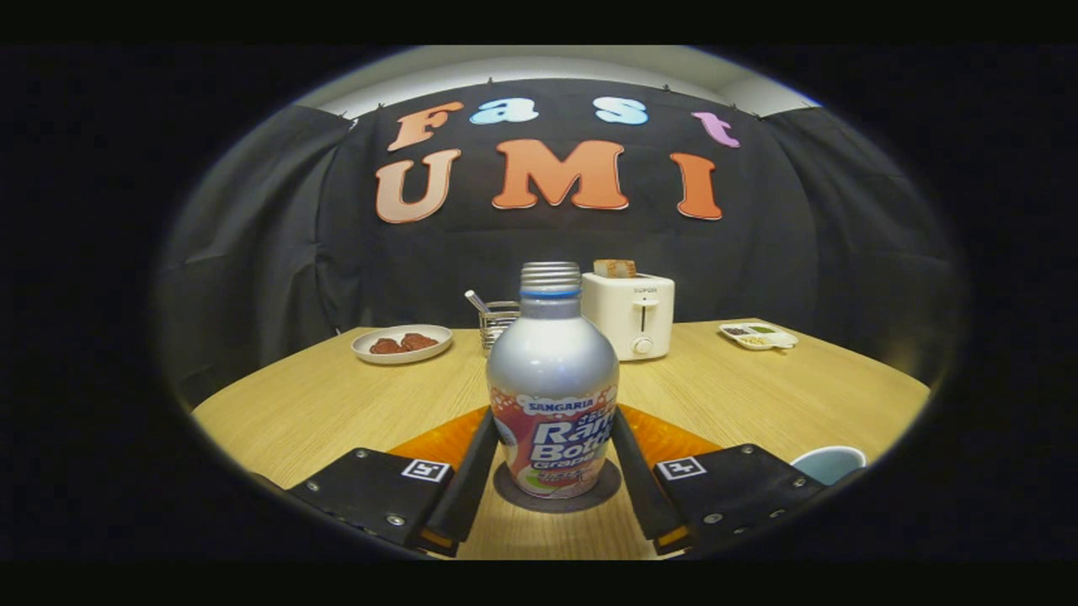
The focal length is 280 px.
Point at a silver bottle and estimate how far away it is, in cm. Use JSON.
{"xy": [552, 363], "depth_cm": 10.4}
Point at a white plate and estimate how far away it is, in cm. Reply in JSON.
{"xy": [402, 358], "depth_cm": 38.3}
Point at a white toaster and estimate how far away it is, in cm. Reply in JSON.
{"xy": [627, 304], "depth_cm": 37.6}
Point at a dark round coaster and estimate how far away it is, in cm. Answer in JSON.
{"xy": [548, 506], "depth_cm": 13.1}
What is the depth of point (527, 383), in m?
0.10
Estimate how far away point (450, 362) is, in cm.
41.0
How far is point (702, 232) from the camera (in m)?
0.68
